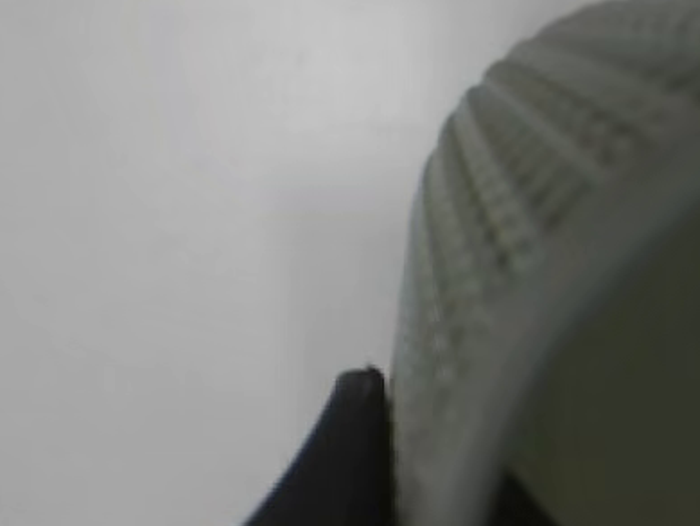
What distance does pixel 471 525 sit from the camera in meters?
0.083

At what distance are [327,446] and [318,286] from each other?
149 mm

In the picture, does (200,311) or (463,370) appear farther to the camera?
(200,311)

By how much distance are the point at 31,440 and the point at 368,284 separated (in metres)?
0.109

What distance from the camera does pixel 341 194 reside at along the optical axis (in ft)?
0.780

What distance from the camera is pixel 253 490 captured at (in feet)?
0.871

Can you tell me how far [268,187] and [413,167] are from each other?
4.0 cm

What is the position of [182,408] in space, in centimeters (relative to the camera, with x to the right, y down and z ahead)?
(-4.8, 4.2, 25.9)

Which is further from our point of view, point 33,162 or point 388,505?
point 33,162

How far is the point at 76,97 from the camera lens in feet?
0.770

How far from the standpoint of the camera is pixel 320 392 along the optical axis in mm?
255

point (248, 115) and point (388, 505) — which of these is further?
point (248, 115)

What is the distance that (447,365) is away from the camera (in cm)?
10.4

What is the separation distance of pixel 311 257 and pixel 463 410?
5.69 inches

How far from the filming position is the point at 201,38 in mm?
228

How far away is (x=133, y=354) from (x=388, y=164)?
0.091 m

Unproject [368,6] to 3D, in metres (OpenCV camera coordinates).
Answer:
(0.005, -0.066, 0.223)

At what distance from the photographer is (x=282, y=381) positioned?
0.836 feet

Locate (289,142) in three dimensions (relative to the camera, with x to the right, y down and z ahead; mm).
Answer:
(-16, -32, 234)

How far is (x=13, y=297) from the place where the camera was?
0.252 meters

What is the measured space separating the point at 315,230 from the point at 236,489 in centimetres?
8.2
